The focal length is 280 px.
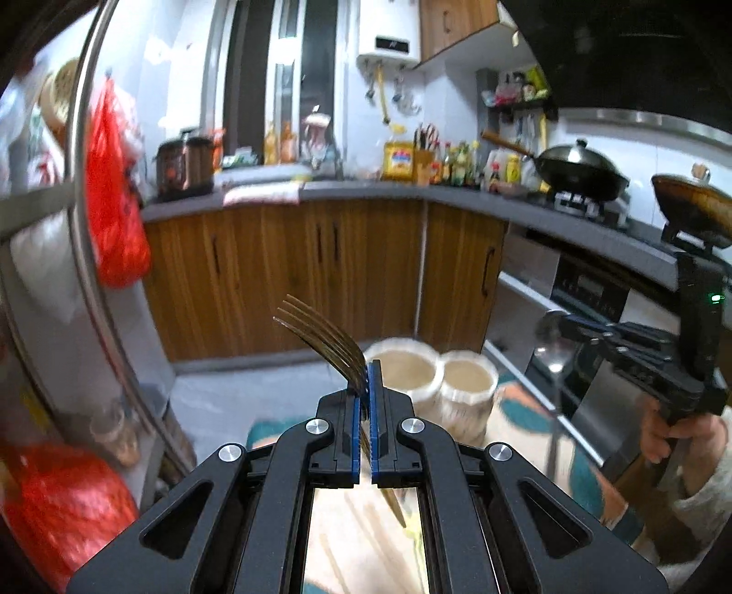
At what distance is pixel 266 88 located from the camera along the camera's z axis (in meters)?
1.23

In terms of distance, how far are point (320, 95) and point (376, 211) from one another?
101.3 cm

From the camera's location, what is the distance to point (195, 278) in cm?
94.9

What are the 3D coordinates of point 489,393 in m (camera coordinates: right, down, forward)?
(0.136, 0.101, 0.280)

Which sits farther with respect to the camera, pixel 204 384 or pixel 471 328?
pixel 204 384

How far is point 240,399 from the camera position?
3.423 feet

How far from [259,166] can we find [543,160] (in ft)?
4.43

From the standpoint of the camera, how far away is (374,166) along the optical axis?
4.618 feet

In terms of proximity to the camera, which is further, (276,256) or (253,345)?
(253,345)

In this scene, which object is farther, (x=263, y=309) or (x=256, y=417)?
(x=263, y=309)

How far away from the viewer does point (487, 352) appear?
29.84 inches

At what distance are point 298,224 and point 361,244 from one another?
0.838ft

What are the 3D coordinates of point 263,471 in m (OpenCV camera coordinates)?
(-0.030, 0.049, 0.067)

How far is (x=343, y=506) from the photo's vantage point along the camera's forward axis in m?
0.26

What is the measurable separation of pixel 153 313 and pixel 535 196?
5.760 ft

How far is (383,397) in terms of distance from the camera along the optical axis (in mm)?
93

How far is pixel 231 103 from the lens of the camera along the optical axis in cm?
120.9

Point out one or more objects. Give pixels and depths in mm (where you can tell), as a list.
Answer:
- spoon [551, 347]: 221 mm
- gold fork [320, 331]
